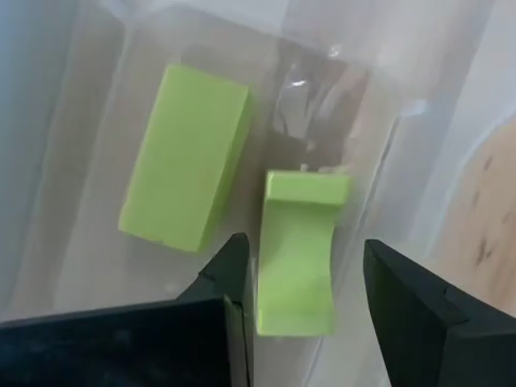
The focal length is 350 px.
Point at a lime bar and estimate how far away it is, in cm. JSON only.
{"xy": [197, 132], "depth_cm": 11.5}
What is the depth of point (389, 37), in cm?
14.9
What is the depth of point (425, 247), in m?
0.163
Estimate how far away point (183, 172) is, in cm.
11.6
